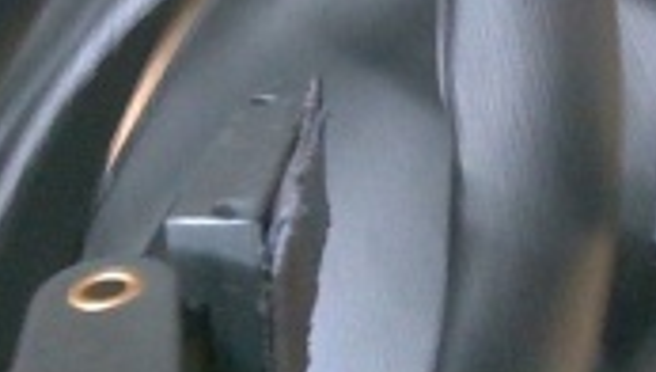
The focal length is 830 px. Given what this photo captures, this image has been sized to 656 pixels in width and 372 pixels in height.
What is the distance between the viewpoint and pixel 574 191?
0.093 metres

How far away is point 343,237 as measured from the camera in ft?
0.536

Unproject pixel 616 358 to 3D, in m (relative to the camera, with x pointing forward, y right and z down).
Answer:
(0.133, 0.047, 0.028)

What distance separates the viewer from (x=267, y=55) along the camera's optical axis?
176 mm

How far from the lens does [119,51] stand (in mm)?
175

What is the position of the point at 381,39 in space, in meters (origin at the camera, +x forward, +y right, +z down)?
(0.166, 0.011, -0.030)

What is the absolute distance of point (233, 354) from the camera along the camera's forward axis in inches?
3.05

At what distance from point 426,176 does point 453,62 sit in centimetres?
6.1

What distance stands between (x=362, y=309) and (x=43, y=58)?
0.085 meters

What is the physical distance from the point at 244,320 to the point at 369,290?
0.082 metres

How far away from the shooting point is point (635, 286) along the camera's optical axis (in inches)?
5.27

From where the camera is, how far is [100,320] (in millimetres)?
69

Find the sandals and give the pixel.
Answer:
[422,5]

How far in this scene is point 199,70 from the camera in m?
0.182

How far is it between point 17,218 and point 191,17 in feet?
0.184
